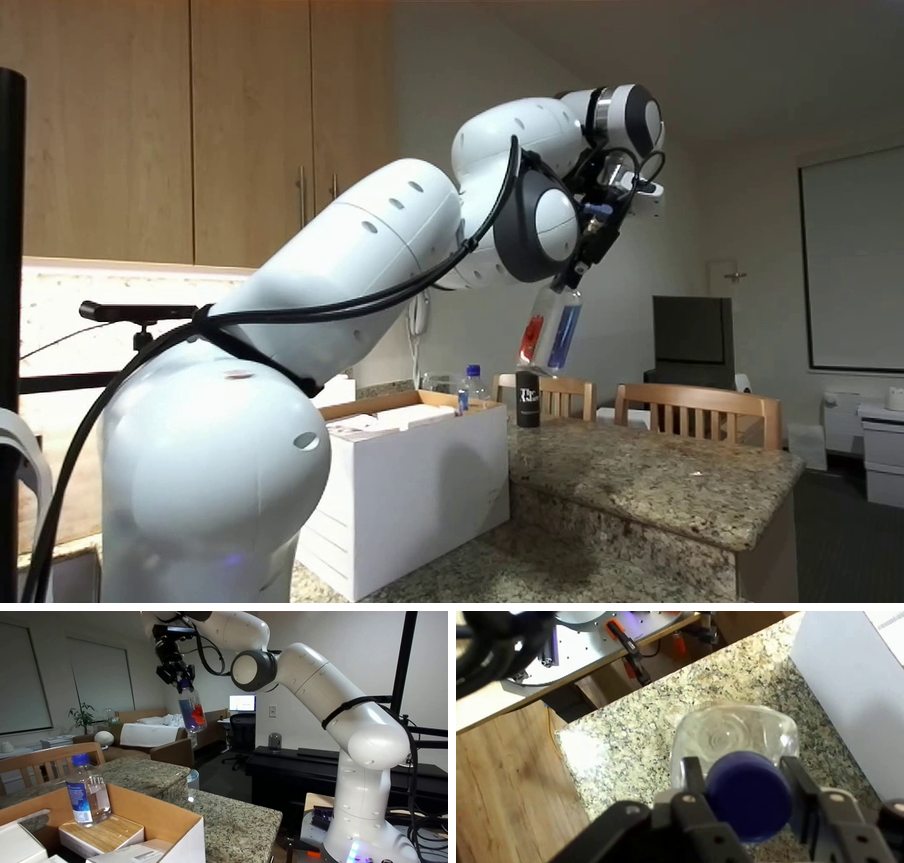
the clamped robot base plate at (588, 650) camera distance = 28.6 inches.
depth to the point at (639, 720) = 27.6 inches.
sensor-to-point at (596, 659) distance = 28.4 inches.
the point at (833, 632) range from camera = 20.9 inches.
sensor-to-point at (506, 797) distance = 61.6 inches.
